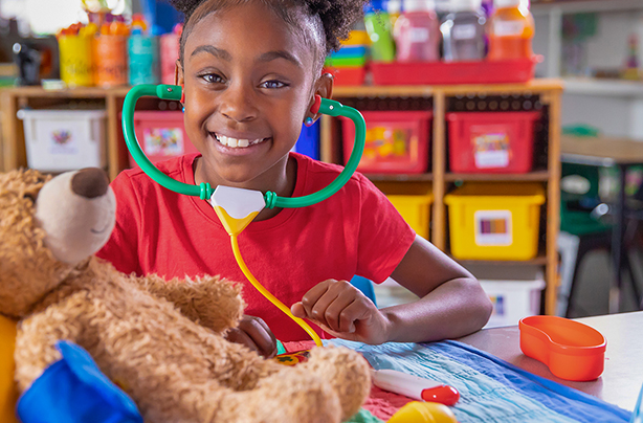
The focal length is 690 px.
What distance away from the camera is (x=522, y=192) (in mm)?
2207

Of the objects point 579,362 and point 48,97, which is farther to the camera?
point 48,97

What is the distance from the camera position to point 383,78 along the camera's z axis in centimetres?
219

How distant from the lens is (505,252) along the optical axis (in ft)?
7.23

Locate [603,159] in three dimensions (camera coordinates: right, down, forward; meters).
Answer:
(1.00, -0.18, 2.46)

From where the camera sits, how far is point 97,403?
17.9 inches

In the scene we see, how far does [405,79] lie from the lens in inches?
86.2

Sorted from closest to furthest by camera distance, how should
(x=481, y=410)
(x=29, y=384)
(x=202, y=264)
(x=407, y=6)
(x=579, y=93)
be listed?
(x=29, y=384) → (x=481, y=410) → (x=202, y=264) → (x=407, y=6) → (x=579, y=93)

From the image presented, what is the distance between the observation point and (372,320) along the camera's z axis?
752mm

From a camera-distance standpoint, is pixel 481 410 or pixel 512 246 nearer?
pixel 481 410

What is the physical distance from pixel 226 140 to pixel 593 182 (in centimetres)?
250

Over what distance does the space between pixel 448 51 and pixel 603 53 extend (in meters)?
2.84

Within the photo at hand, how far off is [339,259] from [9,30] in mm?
5829

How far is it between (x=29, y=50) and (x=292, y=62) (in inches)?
72.0

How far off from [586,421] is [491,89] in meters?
1.60

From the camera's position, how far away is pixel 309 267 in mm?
977

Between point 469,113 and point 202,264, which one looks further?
point 469,113

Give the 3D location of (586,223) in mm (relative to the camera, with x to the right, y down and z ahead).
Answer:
(988, 45, 2584)

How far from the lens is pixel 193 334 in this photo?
0.52 metres

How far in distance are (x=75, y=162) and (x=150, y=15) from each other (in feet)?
2.00

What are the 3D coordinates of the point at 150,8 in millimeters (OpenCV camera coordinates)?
(-614, -726, 2480)

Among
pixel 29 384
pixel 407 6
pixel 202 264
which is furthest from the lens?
pixel 407 6

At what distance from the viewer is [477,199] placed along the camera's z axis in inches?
85.2
